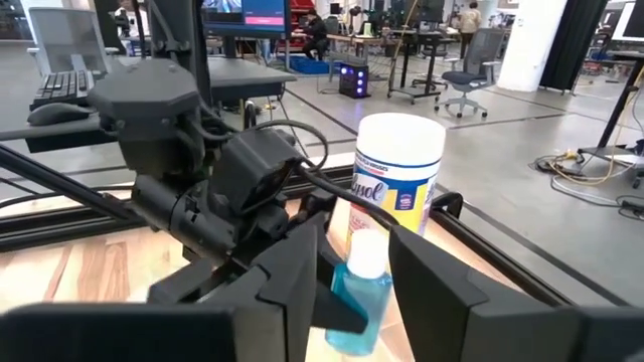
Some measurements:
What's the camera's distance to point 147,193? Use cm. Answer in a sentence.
From where the picture was taken, point 147,193 is about 25 centimetres away.

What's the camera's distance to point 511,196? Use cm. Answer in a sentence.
From where the picture was taken, point 511,196 is about 249 centimetres away.

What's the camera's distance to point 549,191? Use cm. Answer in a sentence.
From where the picture was taken, point 549,191 is about 260 centimetres away.

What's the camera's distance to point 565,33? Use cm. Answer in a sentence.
From where the picture was taken, point 565,33 is about 513 centimetres away.

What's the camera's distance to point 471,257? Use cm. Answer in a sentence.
From where the picture was taken, point 471,257 is about 51 centimetres away.

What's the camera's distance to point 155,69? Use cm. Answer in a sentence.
From where the picture was taken, point 155,69 is about 23 centimetres away.

